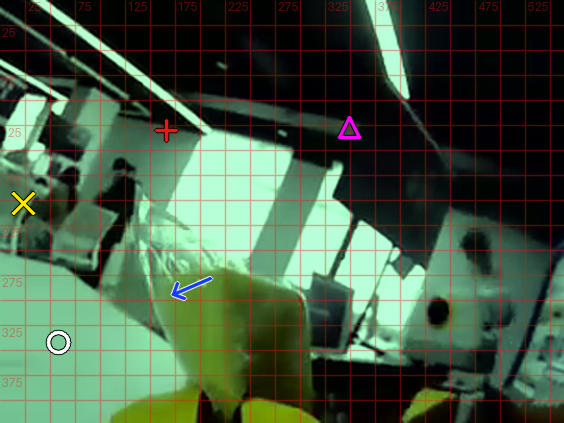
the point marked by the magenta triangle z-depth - 4.0 metres
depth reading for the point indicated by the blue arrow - 0.1 metres
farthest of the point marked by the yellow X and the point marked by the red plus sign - The point marked by the red plus sign
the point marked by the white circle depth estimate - 0.6 metres
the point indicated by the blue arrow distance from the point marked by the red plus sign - 5.8 metres
